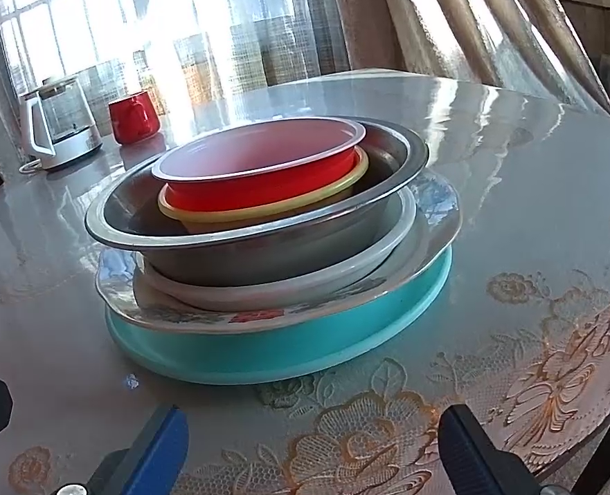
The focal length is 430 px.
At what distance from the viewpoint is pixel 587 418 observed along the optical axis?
13.7cm

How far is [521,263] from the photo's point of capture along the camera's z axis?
0.218 metres

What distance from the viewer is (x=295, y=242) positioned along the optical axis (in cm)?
16.5

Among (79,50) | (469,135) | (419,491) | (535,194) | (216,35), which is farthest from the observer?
(79,50)

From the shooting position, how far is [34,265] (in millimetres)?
340

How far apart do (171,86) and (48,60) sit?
0.570m

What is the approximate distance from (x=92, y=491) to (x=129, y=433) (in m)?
0.103

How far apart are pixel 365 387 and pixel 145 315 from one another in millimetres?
95

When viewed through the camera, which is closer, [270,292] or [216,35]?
[270,292]

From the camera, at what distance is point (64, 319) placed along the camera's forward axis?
25.0cm

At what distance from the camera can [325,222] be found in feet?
0.541

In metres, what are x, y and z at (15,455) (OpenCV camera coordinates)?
(-0.141, 0.096, 0.152)

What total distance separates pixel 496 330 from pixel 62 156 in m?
0.768

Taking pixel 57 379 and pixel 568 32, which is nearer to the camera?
pixel 57 379

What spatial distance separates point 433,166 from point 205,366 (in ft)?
0.908

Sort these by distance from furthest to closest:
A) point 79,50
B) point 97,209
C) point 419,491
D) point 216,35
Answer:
point 79,50 → point 216,35 → point 97,209 → point 419,491

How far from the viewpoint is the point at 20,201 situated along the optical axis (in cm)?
58.8

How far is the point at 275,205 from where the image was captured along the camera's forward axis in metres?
0.181

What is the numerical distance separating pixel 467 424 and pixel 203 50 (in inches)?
50.35

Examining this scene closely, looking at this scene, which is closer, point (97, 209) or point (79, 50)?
point (97, 209)

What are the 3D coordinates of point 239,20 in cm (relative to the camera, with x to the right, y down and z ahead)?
(-19.8, -69.9, 115.7)

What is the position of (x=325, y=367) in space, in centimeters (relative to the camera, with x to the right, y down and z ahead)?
(0.8, 4.7, 16.3)

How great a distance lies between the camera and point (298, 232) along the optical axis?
0.532 ft
